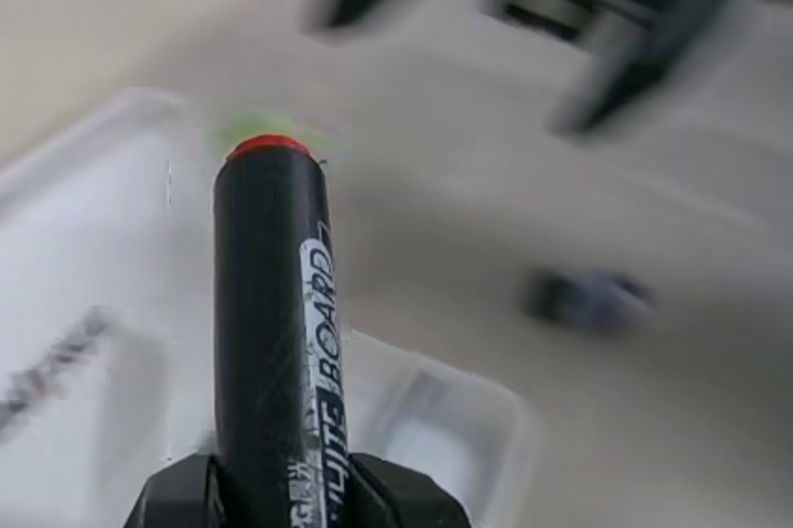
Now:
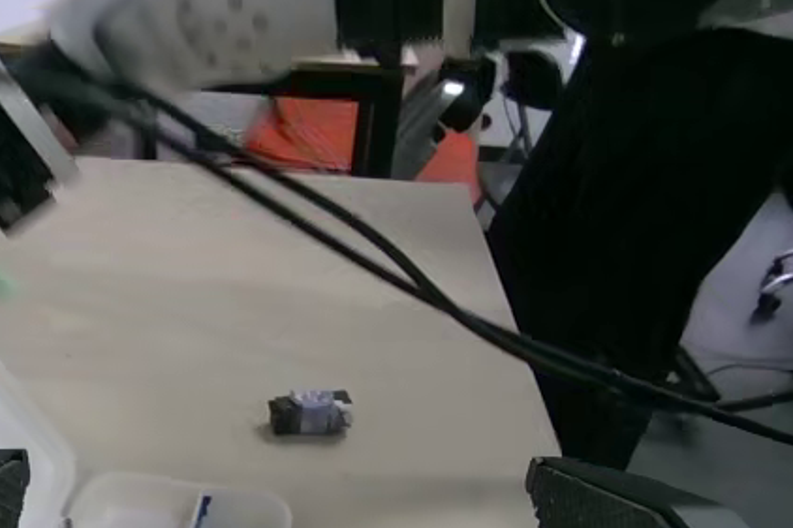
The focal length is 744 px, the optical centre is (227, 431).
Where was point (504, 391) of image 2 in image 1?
out of view
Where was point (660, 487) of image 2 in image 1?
on the gripper
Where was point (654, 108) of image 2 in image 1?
out of view
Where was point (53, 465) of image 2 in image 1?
hidden
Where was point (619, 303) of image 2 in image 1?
out of view
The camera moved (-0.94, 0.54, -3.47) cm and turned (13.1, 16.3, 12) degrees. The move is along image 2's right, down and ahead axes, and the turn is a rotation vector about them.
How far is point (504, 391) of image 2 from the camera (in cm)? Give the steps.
Same point in image 1: out of view, so can't triangulate
Depth by eye ≈ 40.2 cm
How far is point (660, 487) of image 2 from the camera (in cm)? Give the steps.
Same point in image 1: it moves with the camera, so can't triangulate
Depth by eye ≈ 8.1 cm
